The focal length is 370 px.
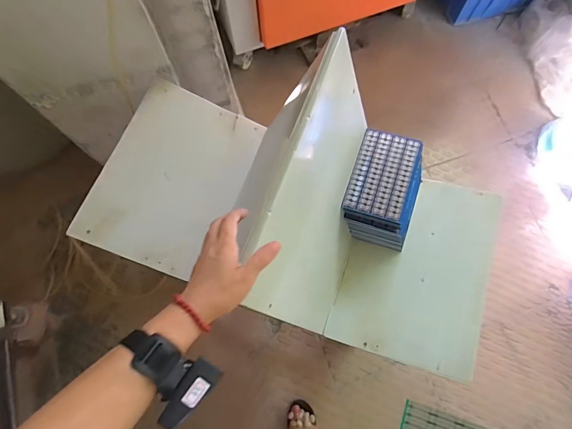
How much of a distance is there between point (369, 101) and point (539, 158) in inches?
29.00

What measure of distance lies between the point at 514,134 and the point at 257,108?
1050 millimetres

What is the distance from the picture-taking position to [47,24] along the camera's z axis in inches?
32.14

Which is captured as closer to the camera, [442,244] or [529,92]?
[442,244]

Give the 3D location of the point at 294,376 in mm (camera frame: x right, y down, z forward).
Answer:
(28, 524, 1197)

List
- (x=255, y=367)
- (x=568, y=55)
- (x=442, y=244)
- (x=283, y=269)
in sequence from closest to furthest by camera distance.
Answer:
(x=283, y=269), (x=442, y=244), (x=255, y=367), (x=568, y=55)

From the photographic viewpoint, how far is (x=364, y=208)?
714mm

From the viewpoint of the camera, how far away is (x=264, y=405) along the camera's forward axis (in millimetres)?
1170

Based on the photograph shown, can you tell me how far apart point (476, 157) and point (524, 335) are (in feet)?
2.256

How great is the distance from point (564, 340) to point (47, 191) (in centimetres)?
193.3

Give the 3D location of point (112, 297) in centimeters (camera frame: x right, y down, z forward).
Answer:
(-58.4, 28.3, 128.1)

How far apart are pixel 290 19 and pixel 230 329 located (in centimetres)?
108.6

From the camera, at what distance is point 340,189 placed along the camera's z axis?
0.708 metres

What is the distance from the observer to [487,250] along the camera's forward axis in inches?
29.86

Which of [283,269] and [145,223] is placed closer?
[283,269]

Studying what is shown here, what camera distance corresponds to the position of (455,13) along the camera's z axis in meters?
1.574

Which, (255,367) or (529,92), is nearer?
(255,367)

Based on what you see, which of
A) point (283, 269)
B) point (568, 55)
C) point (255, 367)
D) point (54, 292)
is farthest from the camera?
point (568, 55)

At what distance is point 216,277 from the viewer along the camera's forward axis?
1.305 feet

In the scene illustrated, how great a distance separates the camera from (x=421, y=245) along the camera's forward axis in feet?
2.683

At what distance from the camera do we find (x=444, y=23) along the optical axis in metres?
1.613

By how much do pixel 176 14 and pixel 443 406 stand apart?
1.307 metres

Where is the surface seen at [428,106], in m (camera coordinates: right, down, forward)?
(0.609, -0.458, 1.548)
